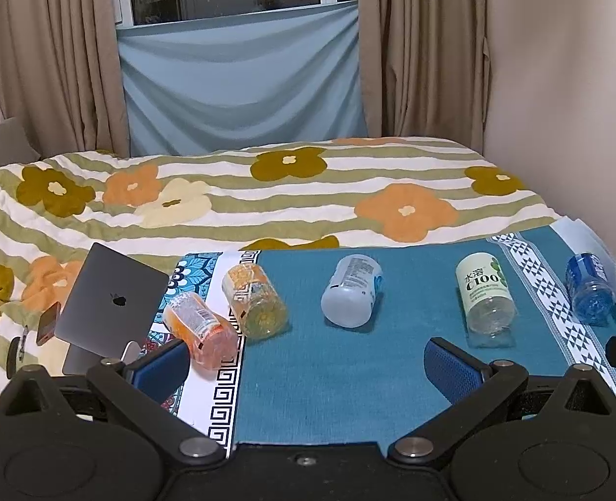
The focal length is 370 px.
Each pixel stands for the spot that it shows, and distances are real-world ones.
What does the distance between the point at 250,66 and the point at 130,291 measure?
1181 millimetres

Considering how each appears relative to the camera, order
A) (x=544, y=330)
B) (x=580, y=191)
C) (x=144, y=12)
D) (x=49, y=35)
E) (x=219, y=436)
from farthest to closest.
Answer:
(x=144, y=12) > (x=49, y=35) > (x=580, y=191) > (x=544, y=330) > (x=219, y=436)

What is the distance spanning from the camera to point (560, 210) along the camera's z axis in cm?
104.1

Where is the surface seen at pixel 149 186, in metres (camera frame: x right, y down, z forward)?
(-0.559, -0.228, 1.192)

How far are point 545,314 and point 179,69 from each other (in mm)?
1619

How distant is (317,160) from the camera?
4.025ft

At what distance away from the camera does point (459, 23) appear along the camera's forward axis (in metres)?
1.26

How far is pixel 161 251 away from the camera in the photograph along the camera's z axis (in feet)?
2.96

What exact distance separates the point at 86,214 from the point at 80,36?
2.650 feet

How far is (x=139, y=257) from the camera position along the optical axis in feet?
2.92

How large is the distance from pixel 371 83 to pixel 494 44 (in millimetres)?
583

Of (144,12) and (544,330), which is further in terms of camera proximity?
(144,12)

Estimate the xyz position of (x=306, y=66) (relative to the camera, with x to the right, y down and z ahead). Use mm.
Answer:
(-9, -826, 1493)

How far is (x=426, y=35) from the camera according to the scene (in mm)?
1303

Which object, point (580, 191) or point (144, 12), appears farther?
point (144, 12)

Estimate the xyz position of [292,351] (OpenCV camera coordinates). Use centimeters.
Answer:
(-1.8, 11.5, 40.5)

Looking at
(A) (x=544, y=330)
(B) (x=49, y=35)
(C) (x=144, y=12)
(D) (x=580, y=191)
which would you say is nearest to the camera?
(A) (x=544, y=330)

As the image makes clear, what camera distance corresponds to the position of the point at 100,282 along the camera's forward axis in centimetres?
66.9

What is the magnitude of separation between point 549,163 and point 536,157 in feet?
0.25

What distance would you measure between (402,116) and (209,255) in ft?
4.19

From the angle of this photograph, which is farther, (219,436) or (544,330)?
(544,330)

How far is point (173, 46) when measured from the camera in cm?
135.1

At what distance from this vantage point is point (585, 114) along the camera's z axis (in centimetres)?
82.6
